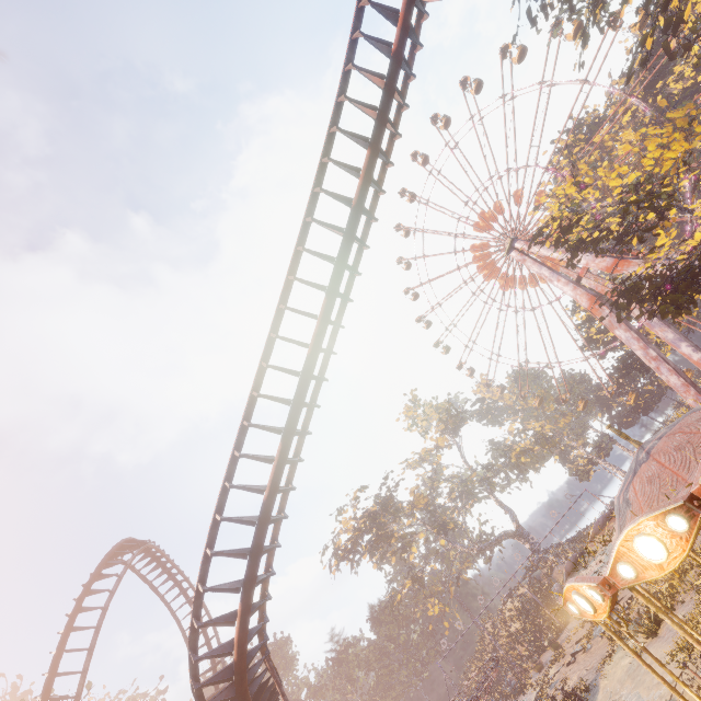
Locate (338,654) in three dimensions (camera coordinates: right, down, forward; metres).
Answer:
(-2.44, 64.50, 74.38)

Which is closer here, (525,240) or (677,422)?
(677,422)

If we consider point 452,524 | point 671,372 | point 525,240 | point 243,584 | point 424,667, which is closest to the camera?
point 243,584

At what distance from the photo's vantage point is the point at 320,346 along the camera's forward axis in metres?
10.5

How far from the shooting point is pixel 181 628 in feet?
90.7

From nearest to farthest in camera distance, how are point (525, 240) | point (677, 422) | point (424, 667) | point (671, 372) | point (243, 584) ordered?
point (677, 422)
point (243, 584)
point (671, 372)
point (525, 240)
point (424, 667)

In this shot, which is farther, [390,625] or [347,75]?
[390,625]

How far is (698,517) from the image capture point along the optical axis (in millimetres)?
4801

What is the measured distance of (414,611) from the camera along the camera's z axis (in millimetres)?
66750

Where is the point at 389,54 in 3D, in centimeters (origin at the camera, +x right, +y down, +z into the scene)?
(115, -874, 1034)

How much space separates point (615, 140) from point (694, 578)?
63954 millimetres

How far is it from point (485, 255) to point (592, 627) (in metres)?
40.1

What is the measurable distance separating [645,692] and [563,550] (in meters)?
34.7

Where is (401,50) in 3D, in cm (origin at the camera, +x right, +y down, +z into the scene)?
(145, -850, 995)

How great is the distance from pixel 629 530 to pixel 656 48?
62698 mm

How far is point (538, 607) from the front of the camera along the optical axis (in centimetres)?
3988

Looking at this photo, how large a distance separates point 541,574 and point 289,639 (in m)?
47.9

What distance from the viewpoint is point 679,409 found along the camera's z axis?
204ft

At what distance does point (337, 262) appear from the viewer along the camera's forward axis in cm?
1035

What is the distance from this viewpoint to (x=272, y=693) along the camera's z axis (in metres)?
13.1

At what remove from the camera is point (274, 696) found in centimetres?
1370

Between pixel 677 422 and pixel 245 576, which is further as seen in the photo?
pixel 245 576

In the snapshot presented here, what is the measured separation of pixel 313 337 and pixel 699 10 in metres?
58.3
